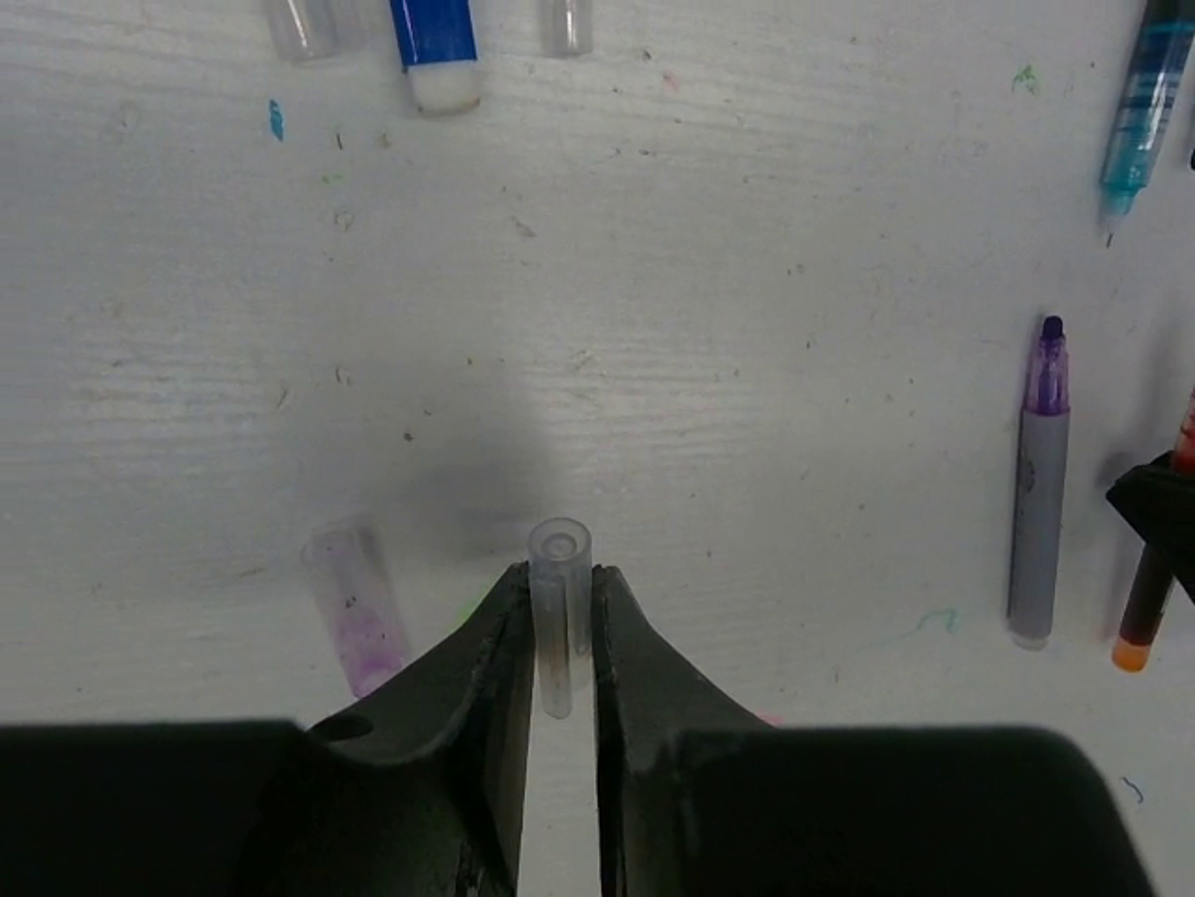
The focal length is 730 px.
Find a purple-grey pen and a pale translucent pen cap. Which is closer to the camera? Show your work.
Purple-grey pen: at (1048, 400), depth ≈ 19.0 cm
Pale translucent pen cap: at (570, 561), depth ≈ 14.5 cm
Compare the depths: 14.5 < 19.0
Closer: pale translucent pen cap
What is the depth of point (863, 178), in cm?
16.0
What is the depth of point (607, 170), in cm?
14.6
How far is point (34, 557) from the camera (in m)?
0.144
